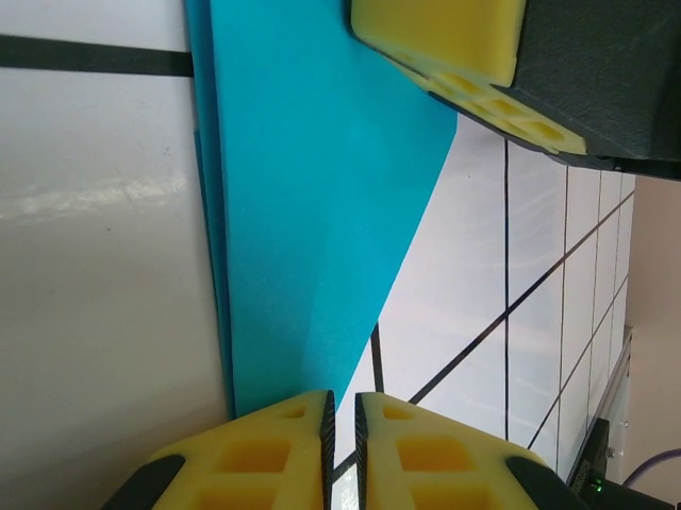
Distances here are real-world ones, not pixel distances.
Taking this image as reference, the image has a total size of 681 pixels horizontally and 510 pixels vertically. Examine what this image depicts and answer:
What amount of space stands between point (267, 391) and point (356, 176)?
0.05 meters

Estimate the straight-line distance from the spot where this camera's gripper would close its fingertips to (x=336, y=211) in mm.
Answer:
45

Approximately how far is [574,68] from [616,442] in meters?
0.63

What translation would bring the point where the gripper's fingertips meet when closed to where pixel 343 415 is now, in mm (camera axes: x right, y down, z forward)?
(0, 8, 17)

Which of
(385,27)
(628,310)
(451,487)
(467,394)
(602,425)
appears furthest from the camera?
(628,310)

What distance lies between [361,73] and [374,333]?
6.8 cm

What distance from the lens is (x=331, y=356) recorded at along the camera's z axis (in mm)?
104

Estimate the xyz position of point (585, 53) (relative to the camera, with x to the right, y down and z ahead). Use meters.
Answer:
(0.046, -0.038, 0.077)

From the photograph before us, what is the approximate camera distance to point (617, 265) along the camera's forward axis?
0.44 m

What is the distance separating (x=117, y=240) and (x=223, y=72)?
0.113ft

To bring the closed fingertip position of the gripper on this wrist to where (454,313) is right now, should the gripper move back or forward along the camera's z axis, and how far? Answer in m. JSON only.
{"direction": "forward", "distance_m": 0.062}

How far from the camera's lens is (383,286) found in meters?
0.12

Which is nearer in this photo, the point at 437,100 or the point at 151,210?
the point at 151,210

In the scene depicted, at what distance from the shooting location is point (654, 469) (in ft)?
1.99

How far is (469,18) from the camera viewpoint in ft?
0.26

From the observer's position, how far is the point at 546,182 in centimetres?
22.5

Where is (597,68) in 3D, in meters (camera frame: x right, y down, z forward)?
(0.049, -0.036, 0.078)

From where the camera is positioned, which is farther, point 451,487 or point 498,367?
point 498,367

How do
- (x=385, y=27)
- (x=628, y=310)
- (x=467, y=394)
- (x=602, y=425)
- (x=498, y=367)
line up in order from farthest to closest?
(x=628, y=310) > (x=602, y=425) > (x=498, y=367) > (x=467, y=394) > (x=385, y=27)

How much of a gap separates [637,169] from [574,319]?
0.23 meters

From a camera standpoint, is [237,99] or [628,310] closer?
[237,99]

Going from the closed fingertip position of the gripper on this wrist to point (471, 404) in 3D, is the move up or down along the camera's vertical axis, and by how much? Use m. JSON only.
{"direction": "down", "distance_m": 0.028}

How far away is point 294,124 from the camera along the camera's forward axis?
0.09 metres

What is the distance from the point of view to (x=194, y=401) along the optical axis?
0.256 ft

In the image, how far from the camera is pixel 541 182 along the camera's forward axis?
217 millimetres

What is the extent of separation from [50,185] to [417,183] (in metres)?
0.09

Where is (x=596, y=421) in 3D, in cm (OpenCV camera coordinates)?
(26.6, 16.9, 42.9)
